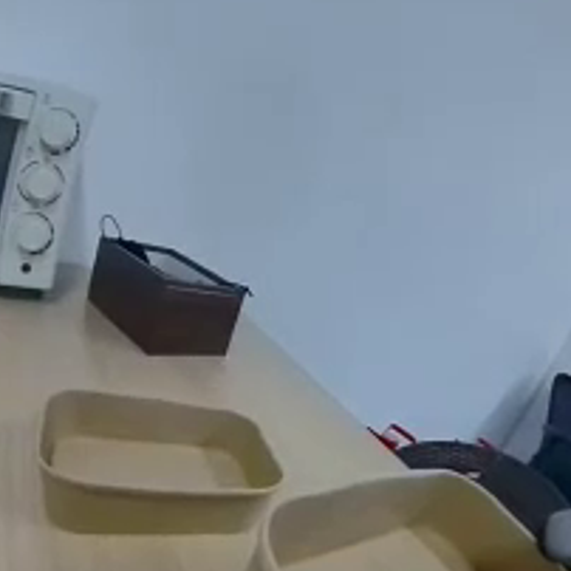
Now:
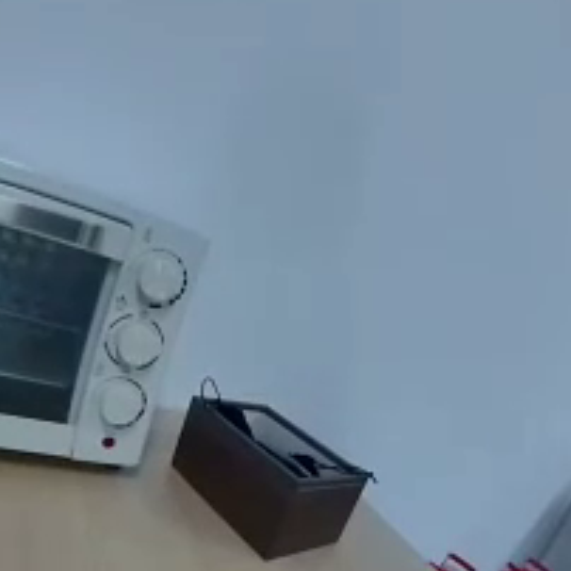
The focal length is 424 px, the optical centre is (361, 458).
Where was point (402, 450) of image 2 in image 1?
[335, 318]
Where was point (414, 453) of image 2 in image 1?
[348, 321]
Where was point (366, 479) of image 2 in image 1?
[243, 293]
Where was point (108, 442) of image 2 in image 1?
[26, 268]
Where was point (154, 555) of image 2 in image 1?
[52, 343]
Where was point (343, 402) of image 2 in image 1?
[268, 266]
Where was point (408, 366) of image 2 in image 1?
[332, 232]
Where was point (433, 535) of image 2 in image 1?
[379, 410]
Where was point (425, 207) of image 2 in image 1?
[337, 78]
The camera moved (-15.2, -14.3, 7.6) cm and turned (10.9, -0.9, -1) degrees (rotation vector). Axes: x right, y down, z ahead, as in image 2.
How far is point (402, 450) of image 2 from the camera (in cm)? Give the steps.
In image 1: (335, 318)
Lens distortion: small
Without the rotation = (335, 318) rotated by (-10.9, 0.9, 1) degrees = (344, 403)
Disparity in x = 344 − 402 = -58 px
Pixels from centre = 344 − 361 = -17 px
Depth = (focal length × move right − pixels from centre × move ahead) ÷ disparity = (424 × (-15.2) − (-17) × 7.6) ÷ (-58) = (-6444.8 − (-129.2)) ÷ (-58) = -6315.6 ÷ (-58) = 108.9 cm
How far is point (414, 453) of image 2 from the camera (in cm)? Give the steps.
In image 1: (348, 321)
Lens distortion: small
Without the rotation = (348, 321) rotated by (-10.9, 0.9, 1) degrees = (357, 406)
Disparity in x = 357 − 414 = -57 px
Pixels from centre = 357 − 361 = -4 px
Depth = (focal length × move right − pixels from centre × move ahead) ÷ disparity = (424 × (-15.2) − (-4) × 7.6) ÷ (-57) = (-6444.8 − (-30.4)) ÷ (-57) = -6414.4 ÷ (-57) = 112.5 cm
